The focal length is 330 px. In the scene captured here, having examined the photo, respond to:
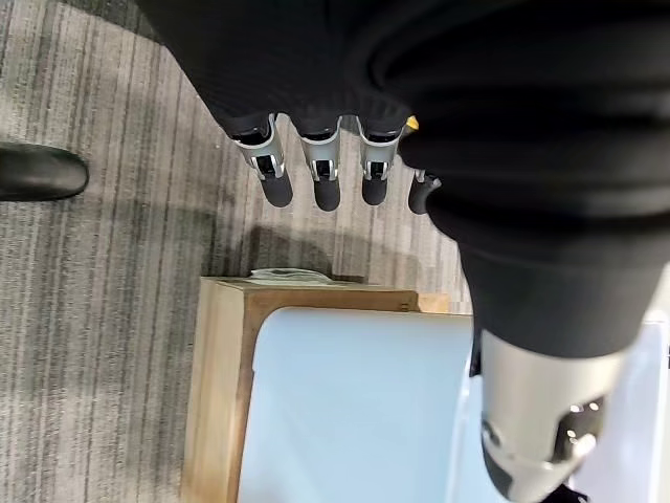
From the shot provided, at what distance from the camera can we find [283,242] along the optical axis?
52.3cm

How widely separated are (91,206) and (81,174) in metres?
0.038

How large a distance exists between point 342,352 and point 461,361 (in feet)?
0.269

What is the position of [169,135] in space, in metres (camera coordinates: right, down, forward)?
(-0.229, -0.179, 0.435)

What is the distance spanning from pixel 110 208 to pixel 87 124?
0.335ft

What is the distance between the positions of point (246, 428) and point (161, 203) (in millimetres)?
303

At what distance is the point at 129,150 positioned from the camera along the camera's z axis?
413 mm

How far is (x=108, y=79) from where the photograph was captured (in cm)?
40.4

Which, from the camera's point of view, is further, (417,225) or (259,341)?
(417,225)

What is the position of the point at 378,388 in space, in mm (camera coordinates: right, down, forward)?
(19, 61, 171)

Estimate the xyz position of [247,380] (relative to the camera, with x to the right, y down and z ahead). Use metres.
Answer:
(-0.087, 0.101, 0.302)

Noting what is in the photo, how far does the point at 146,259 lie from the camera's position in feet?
1.377

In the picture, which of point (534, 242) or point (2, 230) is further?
point (2, 230)

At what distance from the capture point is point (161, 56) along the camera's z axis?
0.433 metres

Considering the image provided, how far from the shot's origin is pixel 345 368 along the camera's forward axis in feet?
0.641

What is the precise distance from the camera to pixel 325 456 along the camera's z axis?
0.199 meters

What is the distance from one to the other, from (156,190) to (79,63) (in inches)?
6.56

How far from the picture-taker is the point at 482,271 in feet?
0.212

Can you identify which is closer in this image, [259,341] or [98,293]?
[259,341]

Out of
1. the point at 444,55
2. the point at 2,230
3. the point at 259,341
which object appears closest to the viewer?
the point at 444,55

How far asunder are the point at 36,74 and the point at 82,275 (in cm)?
23.5

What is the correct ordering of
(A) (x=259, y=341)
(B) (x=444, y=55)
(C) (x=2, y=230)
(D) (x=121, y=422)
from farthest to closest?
(D) (x=121, y=422) > (C) (x=2, y=230) > (A) (x=259, y=341) > (B) (x=444, y=55)

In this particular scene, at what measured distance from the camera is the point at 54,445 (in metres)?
0.381
